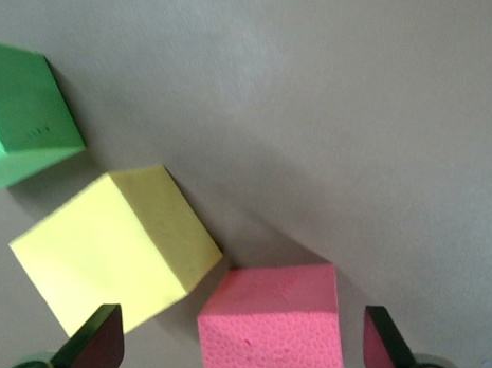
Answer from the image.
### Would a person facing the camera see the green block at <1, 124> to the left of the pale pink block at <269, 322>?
no

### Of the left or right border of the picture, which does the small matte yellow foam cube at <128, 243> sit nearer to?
left

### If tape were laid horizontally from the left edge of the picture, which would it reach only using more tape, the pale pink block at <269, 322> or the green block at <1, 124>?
the pale pink block

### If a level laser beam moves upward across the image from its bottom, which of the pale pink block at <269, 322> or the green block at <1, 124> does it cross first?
the pale pink block

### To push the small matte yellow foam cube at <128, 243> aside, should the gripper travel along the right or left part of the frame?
left

